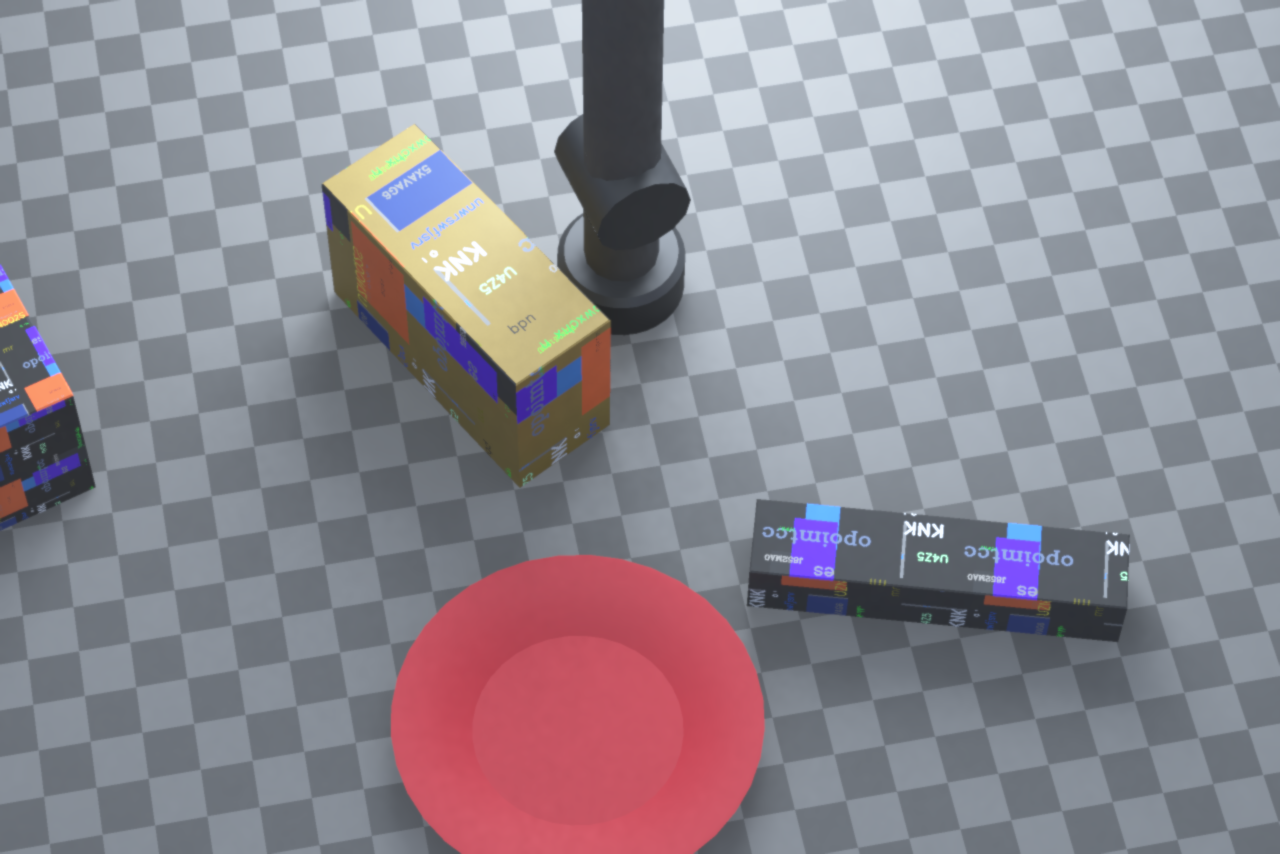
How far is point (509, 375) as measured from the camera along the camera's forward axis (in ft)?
5.739

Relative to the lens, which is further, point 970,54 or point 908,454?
point 970,54

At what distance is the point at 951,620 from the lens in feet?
5.863

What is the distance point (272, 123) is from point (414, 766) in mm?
429

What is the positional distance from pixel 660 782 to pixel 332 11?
0.538 meters

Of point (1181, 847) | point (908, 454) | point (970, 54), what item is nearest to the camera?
point (1181, 847)

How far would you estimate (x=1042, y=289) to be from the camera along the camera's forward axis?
1907 millimetres

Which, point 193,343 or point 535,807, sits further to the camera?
point 193,343

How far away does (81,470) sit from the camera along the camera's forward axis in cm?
181.1

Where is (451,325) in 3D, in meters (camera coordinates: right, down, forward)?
(-0.098, -0.053, 1.773)

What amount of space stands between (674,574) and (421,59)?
37.3 cm

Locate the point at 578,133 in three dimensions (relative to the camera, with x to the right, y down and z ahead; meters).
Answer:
(-0.033, -0.156, 1.803)

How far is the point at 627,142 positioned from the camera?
1756mm

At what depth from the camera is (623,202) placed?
1.782 metres

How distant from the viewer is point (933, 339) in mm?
1888

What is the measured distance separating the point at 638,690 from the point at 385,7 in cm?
47.8

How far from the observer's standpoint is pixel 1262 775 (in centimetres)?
174.9
